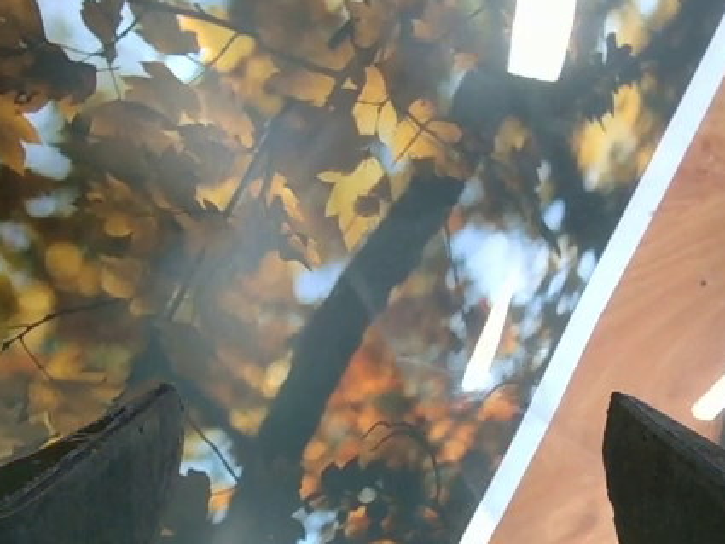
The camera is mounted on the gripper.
The lateral offset of the white strip at pixel column 565, row 355 from the gripper fingertips is 7 centimetres to the right.
For the fingertips to be even with the white strip at pixel column 565, row 355, the arm must advance 9 centimetres.
